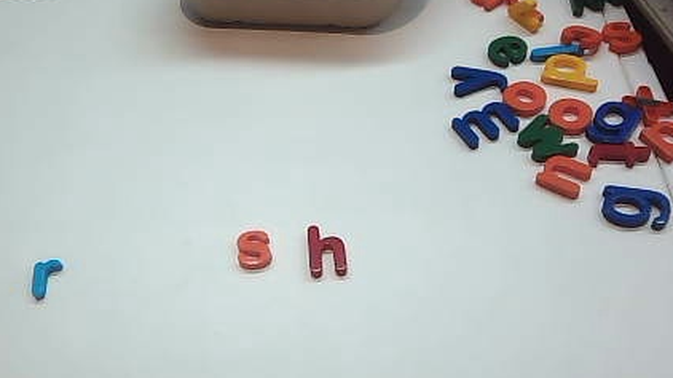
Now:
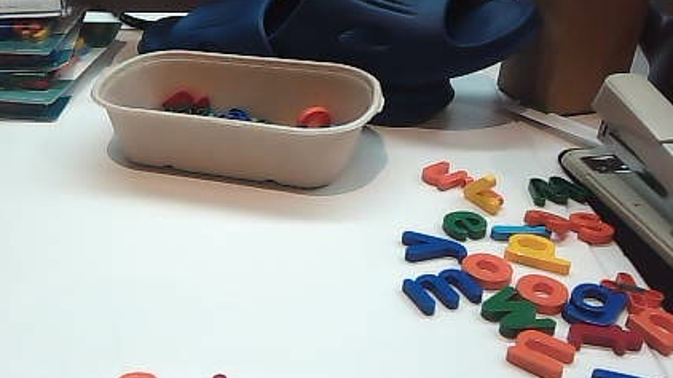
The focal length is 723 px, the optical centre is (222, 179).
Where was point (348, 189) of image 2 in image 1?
[403, 21]
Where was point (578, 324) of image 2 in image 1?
[597, 144]
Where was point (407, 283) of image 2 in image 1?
[455, 121]
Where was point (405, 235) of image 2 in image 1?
[455, 70]
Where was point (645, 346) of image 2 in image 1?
[652, 157]
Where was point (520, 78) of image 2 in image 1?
out of view
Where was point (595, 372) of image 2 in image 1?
[606, 188]
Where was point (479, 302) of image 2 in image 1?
[516, 131]
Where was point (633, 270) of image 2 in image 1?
[654, 79]
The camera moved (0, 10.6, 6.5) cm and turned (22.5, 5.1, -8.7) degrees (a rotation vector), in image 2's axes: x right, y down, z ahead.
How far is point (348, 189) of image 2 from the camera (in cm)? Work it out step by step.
Match in image 1: (403, 21)
Lens distortion: small
With the camera's turn undone = (403, 21) rotated by (-22.5, -5.1, 8.7) degrees = (335, 332)
Parallax in y = 332 − 189 = 143 px
Pixels from centre = 332 − 179 = 153 px
Depth = (focal length × move down − pixels from centre × move ahead) / parallax = (723 × 10.6 − 153 × 6.5) / 143 = (7663.8 − 994.5) / 143 = 6669.3 / 143 = 46.6 cm
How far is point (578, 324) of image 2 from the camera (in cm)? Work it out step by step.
Match in image 1: (597, 144)
Lens distortion: small
With the camera's turn undone = (597, 144) rotated by (-22.5, -5.1, 8.7) degrees = (522, 489)
Parallax in y = 489 − 324 = 165 px
Pixels from centre = 489 − 179 = 310 px
Depth = (focal length × move down − pixels from centre × move ahead) / parallax = (723 × 10.6 − 310 × 6.5) / 165 = (7663.8 − 2015) / 165 = 5648.8 / 165 = 34.2 cm
